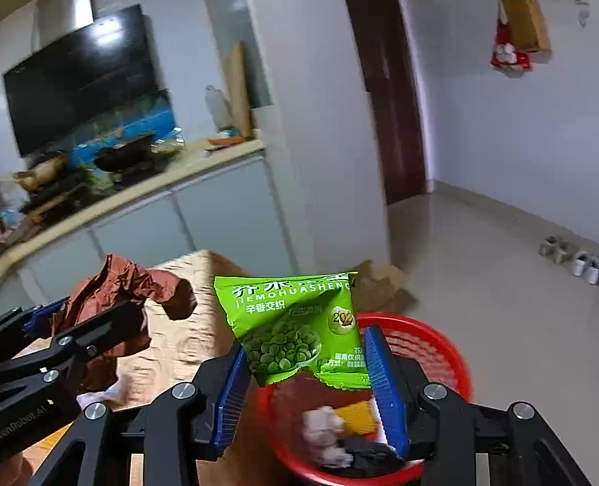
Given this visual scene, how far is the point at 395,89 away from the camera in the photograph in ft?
6.208

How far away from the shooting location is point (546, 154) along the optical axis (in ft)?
4.090

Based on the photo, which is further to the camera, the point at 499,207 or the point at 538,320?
the point at 499,207

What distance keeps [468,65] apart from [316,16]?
130.6cm

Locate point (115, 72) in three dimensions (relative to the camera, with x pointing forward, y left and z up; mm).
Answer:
(1135, 911, 855)

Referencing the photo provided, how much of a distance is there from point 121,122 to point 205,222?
2.701 ft

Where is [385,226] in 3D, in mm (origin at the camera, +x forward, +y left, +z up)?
(1148, -328, 67)

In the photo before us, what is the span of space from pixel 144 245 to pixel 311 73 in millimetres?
860

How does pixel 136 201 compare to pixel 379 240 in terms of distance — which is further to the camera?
pixel 379 240

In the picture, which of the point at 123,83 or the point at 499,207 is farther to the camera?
the point at 499,207

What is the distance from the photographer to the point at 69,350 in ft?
0.311

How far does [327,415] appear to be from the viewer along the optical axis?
1.066ft

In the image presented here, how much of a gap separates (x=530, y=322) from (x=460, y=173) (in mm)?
1353

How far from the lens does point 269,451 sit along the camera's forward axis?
0.310 m

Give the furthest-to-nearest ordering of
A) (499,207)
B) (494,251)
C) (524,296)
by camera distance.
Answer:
(499,207), (494,251), (524,296)

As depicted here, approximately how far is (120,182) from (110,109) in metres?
0.431

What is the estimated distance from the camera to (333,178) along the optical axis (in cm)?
99.3

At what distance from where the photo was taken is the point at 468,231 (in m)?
1.650

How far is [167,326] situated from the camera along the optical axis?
0.402 meters

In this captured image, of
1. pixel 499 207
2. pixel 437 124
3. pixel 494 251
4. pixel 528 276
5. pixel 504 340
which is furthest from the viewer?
pixel 437 124

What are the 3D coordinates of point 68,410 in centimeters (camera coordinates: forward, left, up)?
(7.3, 8.4, -5.8)

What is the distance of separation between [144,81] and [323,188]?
3.550 ft

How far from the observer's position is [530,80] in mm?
1127
